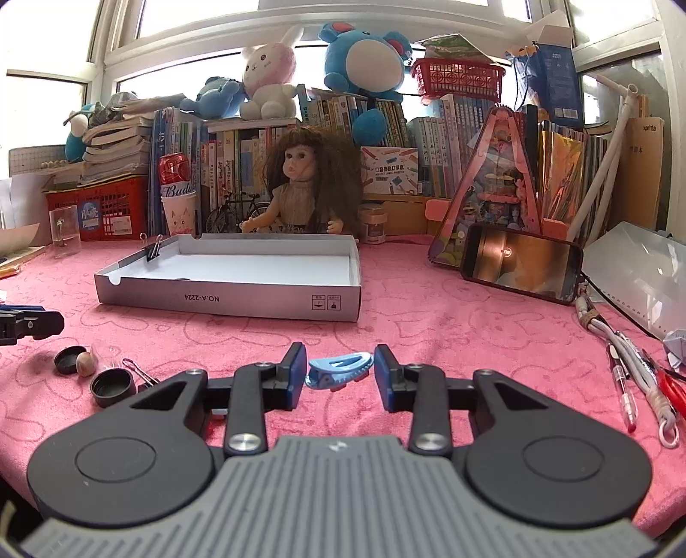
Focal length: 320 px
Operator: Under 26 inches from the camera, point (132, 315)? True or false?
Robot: True
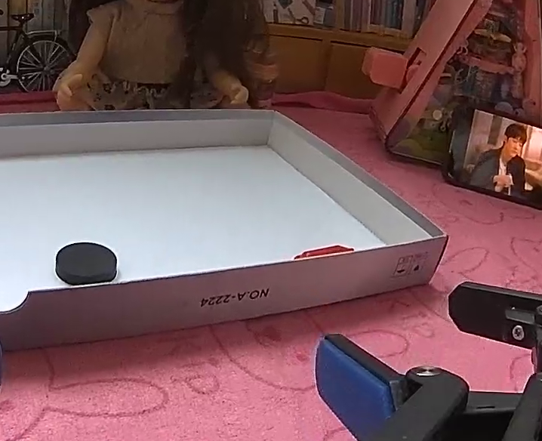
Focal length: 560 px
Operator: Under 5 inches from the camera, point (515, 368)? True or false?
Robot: False
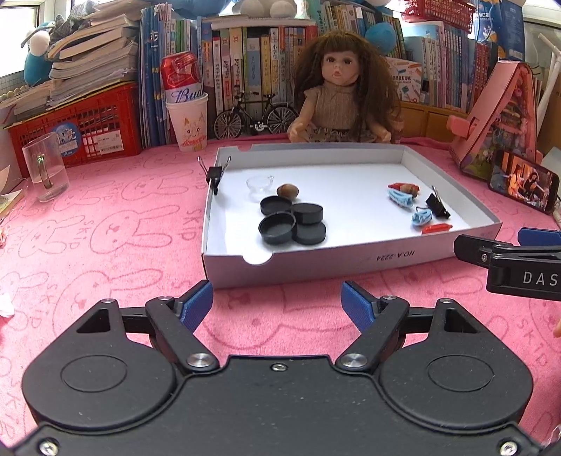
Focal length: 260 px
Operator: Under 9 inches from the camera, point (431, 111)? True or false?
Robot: False
